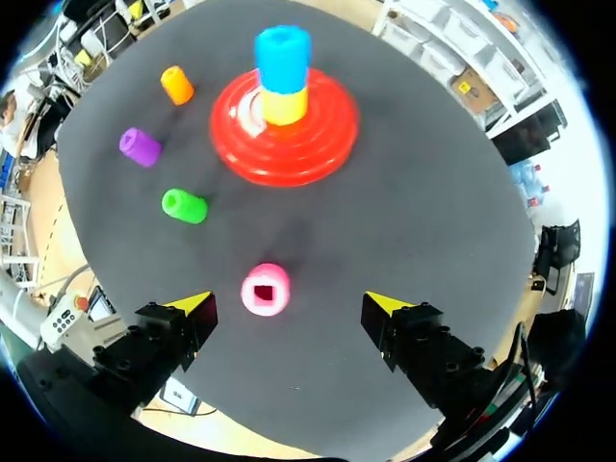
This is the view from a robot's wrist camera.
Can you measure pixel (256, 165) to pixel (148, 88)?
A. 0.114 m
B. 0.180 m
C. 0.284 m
C

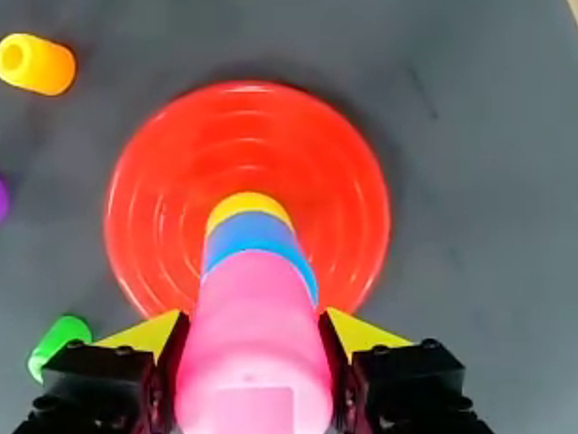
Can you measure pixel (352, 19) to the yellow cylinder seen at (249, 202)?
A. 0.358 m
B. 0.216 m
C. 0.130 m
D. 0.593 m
C

